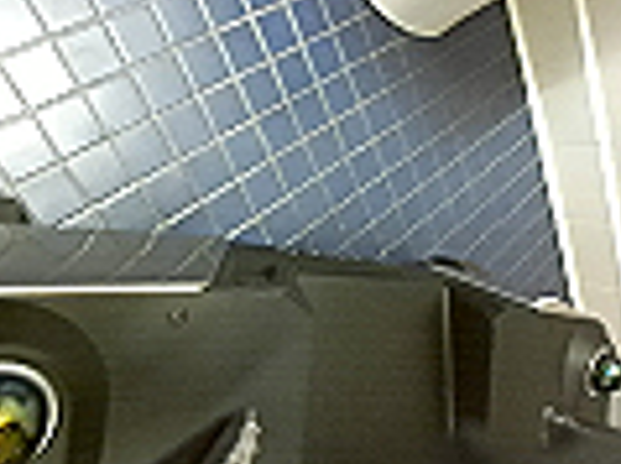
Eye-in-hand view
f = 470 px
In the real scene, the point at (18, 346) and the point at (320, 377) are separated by 21.2 cm, point to point.
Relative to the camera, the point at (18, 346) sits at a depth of 20.0 cm.
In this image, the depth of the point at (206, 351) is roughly 26.0 cm.
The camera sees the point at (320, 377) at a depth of 35.2 cm.
